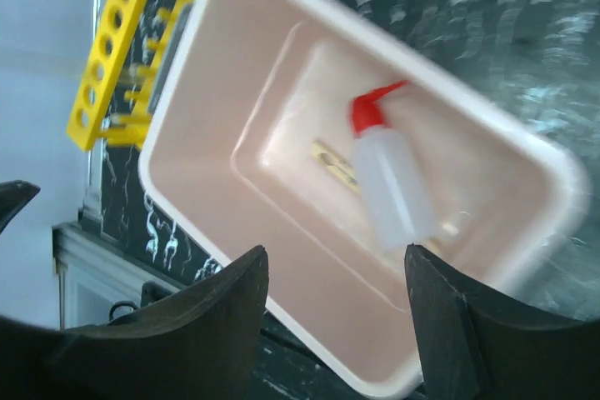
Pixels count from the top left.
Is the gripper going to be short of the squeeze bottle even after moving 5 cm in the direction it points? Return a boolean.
True
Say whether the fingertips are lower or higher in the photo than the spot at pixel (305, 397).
The fingertips are higher in the photo.
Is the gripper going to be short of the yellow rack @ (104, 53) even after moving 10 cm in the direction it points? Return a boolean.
True
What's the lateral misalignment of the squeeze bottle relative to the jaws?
Measured left/right from the fingertips, the squeeze bottle sits 4.8 cm right.
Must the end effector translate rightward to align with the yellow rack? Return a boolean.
False
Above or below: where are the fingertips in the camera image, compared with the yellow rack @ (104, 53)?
The fingertips appear below the yellow rack @ (104, 53) in the camera image.
